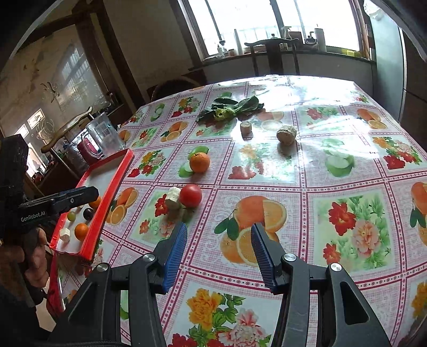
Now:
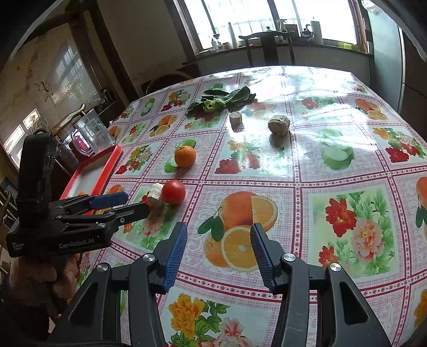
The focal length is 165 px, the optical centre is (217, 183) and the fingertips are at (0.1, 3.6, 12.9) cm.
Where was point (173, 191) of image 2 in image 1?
[190, 195]
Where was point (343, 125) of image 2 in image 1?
[345, 135]
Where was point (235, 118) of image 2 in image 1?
[245, 127]
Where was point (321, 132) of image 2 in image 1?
[325, 141]
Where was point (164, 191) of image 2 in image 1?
[182, 195]
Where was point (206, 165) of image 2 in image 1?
[220, 171]
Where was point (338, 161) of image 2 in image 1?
[340, 169]
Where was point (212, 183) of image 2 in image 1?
[226, 188]
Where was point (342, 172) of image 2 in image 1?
[343, 178]
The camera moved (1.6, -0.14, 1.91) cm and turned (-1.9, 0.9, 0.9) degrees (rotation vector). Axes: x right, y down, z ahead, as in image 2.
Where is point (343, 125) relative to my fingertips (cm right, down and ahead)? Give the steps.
Match in image 1: (345, 135)
Lens distortion: too large to triangulate
Depth: about 19.8 cm
Right of the camera: about 20.6 cm
Down from the camera: about -9.5 cm
Offset = (right, down, depth) - fingertips = (20.6, -9.5, 19.8) - (0.1, 3.6, 12.9) = (20.5, -13.1, 6.9) cm
Would closing now pinch that exact spot? no
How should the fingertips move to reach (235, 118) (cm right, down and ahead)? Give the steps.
Match in image 1: (245, 127)
Lens distortion: small
Without the rotation = (245, 127) rotated by (1.9, -0.9, -0.9) degrees = (242, 121)
Parallax in x = 242 - 235 = 7 px, too small to triangulate
Depth: about 28.4 cm
Right of the camera: about 3.2 cm
Down from the camera: about -12.0 cm
Offset = (right, down, depth) - fingertips = (3.2, -12.0, 28.4) - (0.1, 3.6, 12.9) = (3.1, -15.6, 15.5) cm
Would closing now pinch that exact spot? no
